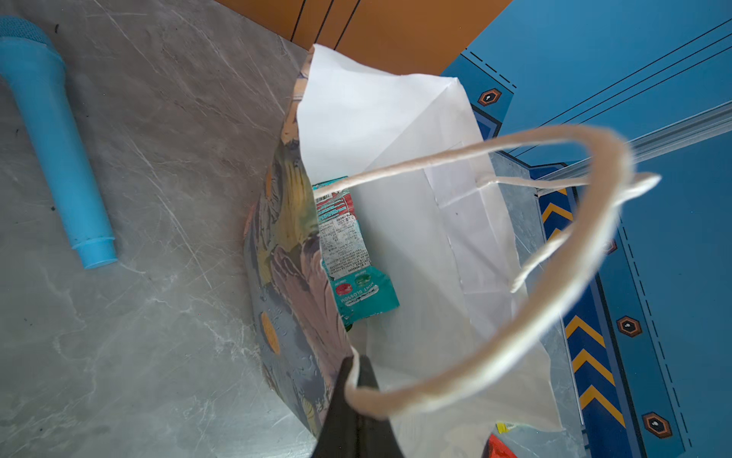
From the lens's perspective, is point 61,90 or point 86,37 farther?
point 86,37

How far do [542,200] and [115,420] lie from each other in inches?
42.99

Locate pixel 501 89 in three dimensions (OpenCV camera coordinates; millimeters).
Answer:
(306, -271, 549)

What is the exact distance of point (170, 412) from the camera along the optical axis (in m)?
0.259

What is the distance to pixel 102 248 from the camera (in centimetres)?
24.5

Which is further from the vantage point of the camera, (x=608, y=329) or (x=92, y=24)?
(x=608, y=329)

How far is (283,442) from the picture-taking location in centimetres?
30.1

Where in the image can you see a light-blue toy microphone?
(52,138)

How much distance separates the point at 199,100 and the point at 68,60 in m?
0.128

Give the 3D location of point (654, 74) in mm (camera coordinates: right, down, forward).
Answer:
(586, -277, 508)

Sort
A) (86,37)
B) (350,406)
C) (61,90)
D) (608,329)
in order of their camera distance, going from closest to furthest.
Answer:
(350,406)
(61,90)
(86,37)
(608,329)

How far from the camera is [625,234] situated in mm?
698

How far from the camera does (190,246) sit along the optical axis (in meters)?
0.304

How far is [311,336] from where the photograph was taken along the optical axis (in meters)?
0.120

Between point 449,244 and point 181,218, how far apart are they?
302 mm

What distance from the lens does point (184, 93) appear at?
344 mm

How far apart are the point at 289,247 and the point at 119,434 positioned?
10.99 inches

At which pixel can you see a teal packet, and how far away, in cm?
(357, 254), 23.3 cm

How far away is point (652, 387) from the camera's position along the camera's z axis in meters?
0.614
